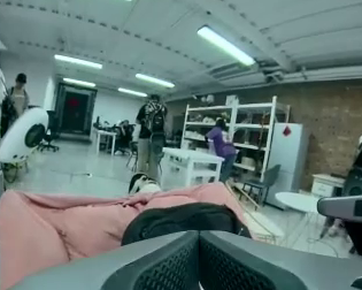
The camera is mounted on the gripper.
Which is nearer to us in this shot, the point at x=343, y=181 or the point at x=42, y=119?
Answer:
The point at x=42, y=119.
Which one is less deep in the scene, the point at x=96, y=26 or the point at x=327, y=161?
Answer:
The point at x=327, y=161.
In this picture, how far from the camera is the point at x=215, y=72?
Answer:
4.26 m.
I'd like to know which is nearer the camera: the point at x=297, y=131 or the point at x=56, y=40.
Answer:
The point at x=297, y=131.
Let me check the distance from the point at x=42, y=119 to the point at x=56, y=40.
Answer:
4.14 m.
